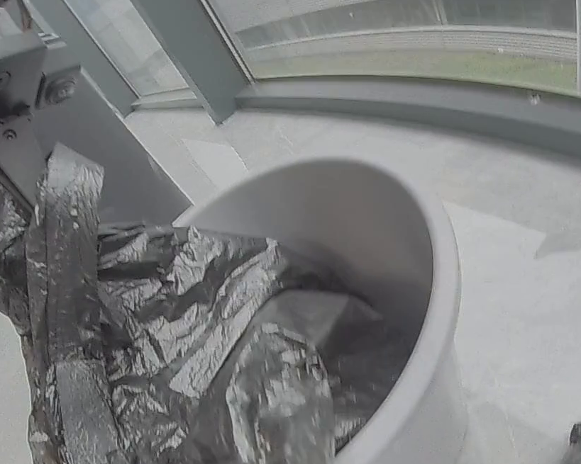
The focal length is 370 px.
Of the surface at (294, 146) and the surface at (110, 150), the more distant from the viewpoint is the surface at (294, 146).
Of the surface at (309, 203) and the surface at (552, 81), the more distant from the viewpoint is the surface at (552, 81).
Of the surface at (138, 125) and the surface at (247, 140), the more distant from the viewpoint is the surface at (138, 125).
Measured from the camera, the surface at (388, 119) is 70.3 centimeters away.
The Euclidean distance from the surface at (138, 125) to the surface at (309, 203) measures 184.3 centimeters.
Measured point to point, the surface at (110, 150) and the surface at (294, 146) are 39.2 centimeters apart.
